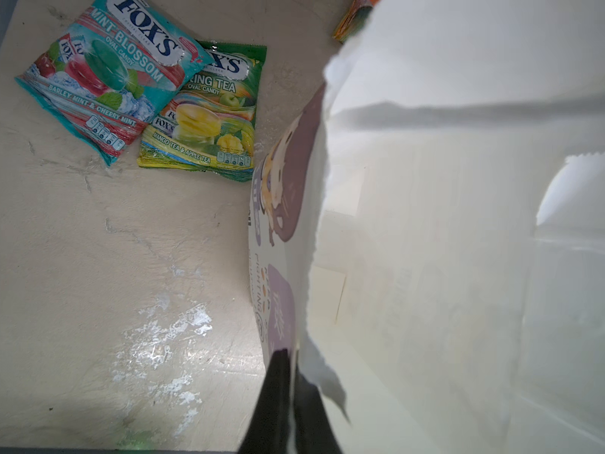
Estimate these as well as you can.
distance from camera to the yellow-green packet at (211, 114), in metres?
0.295 meters
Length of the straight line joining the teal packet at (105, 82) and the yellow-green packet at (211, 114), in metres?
0.110 meters
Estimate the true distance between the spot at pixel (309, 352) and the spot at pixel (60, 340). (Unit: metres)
0.332 meters
